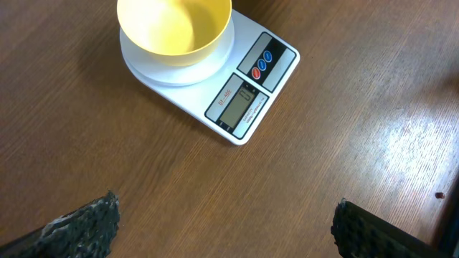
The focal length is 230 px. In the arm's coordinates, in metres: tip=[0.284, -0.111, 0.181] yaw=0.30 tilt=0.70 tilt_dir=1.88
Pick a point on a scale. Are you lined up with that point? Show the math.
Scale: at (225, 89)
Spot straight below the gripper: (229, 195)
Error right in the picture ≈ -0.006 m
Error up in the picture ≈ 0.127 m
Picture right, in the arm's axes = (cos(yaw), sin(yaw)) = (cos(0.30), sin(0.30)) = (0.955, 0.296)
Picture up, in the arm's axes = (-sin(yaw), cos(yaw)) = (-0.296, 0.955)
Move = error right × picture right + error up × picture up = -0.006 × (0.955, 0.296) + 0.127 × (-0.296, 0.955) = (-0.043, 0.120) m
New position = tip + move = (0.284, -0.111) + (-0.043, 0.120) = (0.241, 0.009) m
Length of the move = √((-0.043)² + 0.120²) = 0.127 m
Lined up (within 0.02 m)? 0.127 ≥ 0.02, so no
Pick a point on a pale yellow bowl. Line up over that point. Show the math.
Pale yellow bowl: at (176, 28)
Spot straight below the gripper: (229, 195)
Error right in the picture ≈ -0.067 m
Error up in the picture ≈ 0.198 m
Picture right, in the arm's axes = (cos(yaw), sin(yaw)) = (cos(0.30), sin(0.30)) = (0.955, 0.296)
Picture up, in the arm's axes = (-sin(yaw), cos(yaw)) = (-0.296, 0.955)
Move = error right × picture right + error up × picture up = -0.067 × (0.955, 0.296) + 0.198 × (-0.296, 0.955) = (-0.123, 0.169) m
New position = tip + move = (0.284, -0.111) + (-0.123, 0.169) = (0.161, 0.058) m
Length of the move = √((-0.123)² + 0.169²) = 0.209 m
Lined up before the move (within 0.02 m)? 0.209 ≥ 0.02, so no
